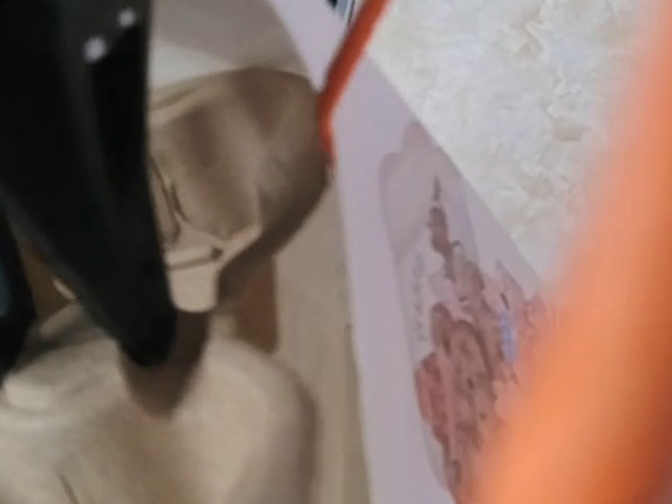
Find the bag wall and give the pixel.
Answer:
(413, 369)

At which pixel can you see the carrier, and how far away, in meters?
[146,478], 0.147 meters

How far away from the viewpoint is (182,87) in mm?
213

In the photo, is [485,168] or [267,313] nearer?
[267,313]

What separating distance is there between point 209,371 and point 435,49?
37.0cm

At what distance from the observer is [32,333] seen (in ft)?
0.534

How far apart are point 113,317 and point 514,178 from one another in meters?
0.312

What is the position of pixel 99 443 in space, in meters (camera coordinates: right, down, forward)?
(-0.044, 0.035, 0.144)

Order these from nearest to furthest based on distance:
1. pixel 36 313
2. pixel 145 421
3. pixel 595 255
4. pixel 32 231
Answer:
pixel 32 231 < pixel 145 421 < pixel 36 313 < pixel 595 255

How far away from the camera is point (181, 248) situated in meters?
0.237

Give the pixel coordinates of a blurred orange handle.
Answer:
[633, 291]

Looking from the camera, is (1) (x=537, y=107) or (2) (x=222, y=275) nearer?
(2) (x=222, y=275)

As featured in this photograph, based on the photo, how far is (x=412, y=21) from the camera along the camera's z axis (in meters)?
0.488

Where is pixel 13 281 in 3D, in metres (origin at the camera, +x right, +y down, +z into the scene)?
(-0.068, 0.006, 0.164)

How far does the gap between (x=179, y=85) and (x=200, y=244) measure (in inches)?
1.90

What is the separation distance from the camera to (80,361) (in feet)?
0.486

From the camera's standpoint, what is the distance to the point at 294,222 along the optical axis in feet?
0.550

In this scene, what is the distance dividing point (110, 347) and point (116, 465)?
0.022m

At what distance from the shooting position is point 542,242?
39.6 cm

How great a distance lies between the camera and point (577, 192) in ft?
1.312
